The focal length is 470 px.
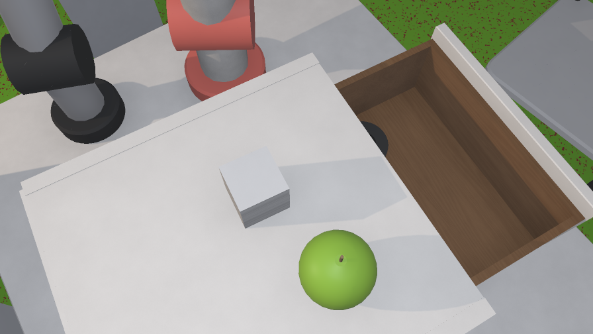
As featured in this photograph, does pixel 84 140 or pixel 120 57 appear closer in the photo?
pixel 84 140

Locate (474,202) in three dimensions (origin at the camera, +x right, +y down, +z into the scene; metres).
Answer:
(0.205, 0.041, 0.537)

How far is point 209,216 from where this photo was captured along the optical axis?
1.334 ft

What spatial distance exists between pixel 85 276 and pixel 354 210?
0.759 ft

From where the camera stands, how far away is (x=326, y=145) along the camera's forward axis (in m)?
0.437

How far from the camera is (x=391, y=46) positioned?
803mm

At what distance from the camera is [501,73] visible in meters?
1.231

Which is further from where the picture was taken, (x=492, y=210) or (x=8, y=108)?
(x=8, y=108)

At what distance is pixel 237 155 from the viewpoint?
1.417 ft

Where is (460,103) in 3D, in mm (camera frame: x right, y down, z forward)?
(185, -72, 529)

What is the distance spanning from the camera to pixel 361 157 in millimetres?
431

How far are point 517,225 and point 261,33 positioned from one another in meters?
0.517

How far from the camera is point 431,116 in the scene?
1.918 feet

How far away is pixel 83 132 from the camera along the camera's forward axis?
69.1 cm

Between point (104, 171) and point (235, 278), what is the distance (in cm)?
15.6

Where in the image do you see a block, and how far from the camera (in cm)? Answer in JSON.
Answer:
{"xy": [255, 186], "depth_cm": 37.2}

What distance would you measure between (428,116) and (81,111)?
48.6 cm

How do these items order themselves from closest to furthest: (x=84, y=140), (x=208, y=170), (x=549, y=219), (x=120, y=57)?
(x=208, y=170)
(x=549, y=219)
(x=84, y=140)
(x=120, y=57)
